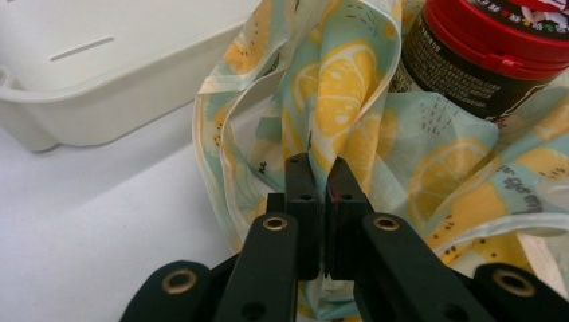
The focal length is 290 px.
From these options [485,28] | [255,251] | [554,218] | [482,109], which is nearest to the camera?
[255,251]

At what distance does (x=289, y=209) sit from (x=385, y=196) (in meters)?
0.063

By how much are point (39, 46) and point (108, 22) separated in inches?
1.57

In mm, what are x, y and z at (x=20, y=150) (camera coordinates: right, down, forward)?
(-119, -4, 131)

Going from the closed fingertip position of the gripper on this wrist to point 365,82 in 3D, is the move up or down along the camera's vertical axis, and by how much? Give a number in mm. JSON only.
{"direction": "up", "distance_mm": 32}

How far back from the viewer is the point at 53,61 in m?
0.158

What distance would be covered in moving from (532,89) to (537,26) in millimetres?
25

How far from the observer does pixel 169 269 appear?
2.34 inches

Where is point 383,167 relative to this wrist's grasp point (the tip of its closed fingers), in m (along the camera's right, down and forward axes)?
(0.036, -0.004, 0.024)

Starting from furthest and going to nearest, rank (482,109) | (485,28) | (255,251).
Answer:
(482,109)
(485,28)
(255,251)

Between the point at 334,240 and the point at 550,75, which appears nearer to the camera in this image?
the point at 334,240

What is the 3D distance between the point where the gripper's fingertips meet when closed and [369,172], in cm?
2.2

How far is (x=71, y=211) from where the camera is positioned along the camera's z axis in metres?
0.120

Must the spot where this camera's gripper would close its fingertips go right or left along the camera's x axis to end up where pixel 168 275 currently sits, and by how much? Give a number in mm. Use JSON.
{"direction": "left", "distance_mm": 34}

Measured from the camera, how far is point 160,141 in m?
0.143

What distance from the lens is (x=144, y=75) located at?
12.2cm

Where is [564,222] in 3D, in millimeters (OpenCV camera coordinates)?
(80, 18, 83)

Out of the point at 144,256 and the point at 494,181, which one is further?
the point at 144,256

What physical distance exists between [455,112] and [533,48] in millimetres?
34

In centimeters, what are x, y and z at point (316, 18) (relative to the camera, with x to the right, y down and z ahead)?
(1.1, -4.8, 9.7)

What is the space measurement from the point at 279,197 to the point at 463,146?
0.091 meters

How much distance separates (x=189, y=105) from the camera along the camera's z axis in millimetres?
158

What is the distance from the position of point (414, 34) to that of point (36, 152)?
0.180 meters

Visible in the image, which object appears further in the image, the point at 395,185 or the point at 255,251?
the point at 395,185

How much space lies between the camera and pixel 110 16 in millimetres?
183

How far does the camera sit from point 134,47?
17.2cm

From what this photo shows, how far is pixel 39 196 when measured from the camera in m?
0.121
